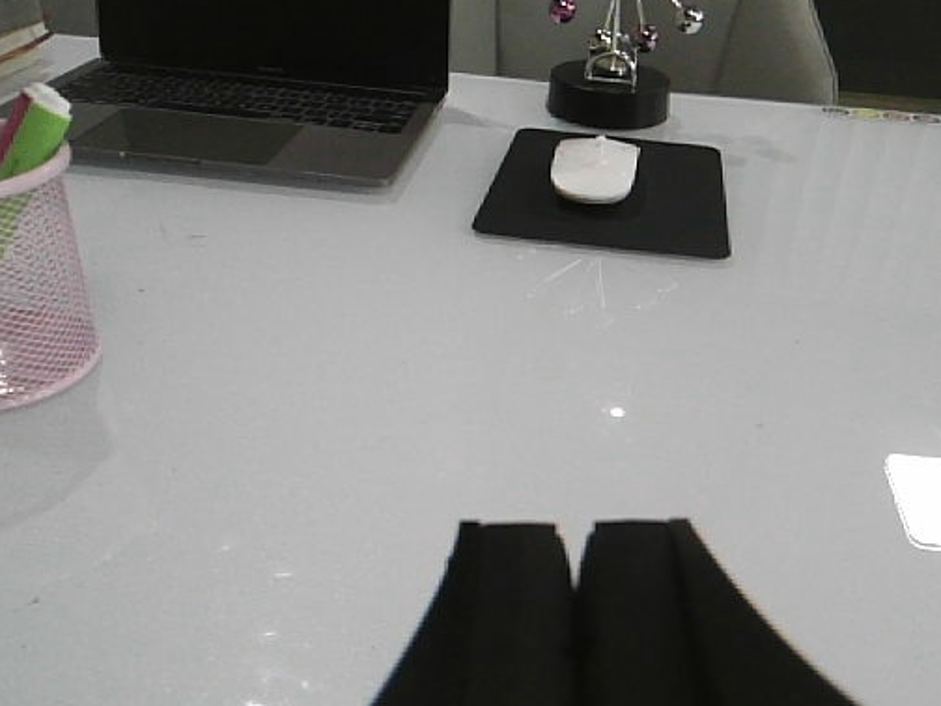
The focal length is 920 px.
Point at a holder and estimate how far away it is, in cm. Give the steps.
Location: (32, 337)
Endpoints: (33, 170), (33, 400)
Apparent size = 400 - 170 = 230 px
Real size ~ 10.0 cm
Distance from the camera = focal length * real size / apparent size = 920 * 10.0 / 230 = 40.0 cm
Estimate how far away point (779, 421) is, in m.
0.428
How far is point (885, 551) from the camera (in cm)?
35.9
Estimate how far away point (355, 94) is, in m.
0.767
